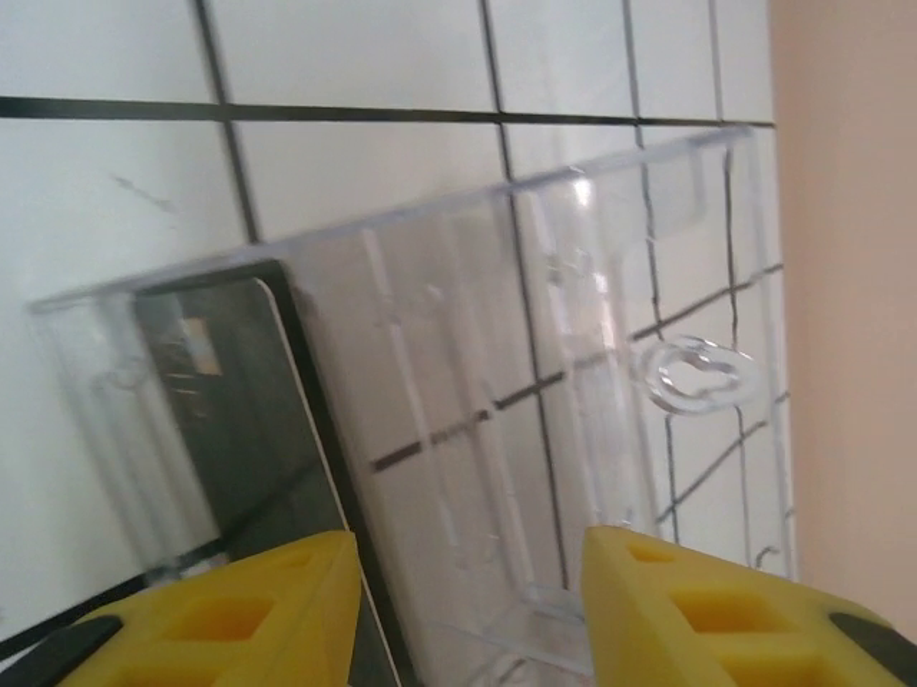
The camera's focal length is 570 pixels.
Guess how far the dark card at (244,415) is from the lens. Roughly is fine. Tell me briefly.
Estimated at 10 cm.
Please report the left/right offset of the dark card at (244,415) from the gripper. Roughly is fine. Tell me briefly.
Just about 4 cm to the left.
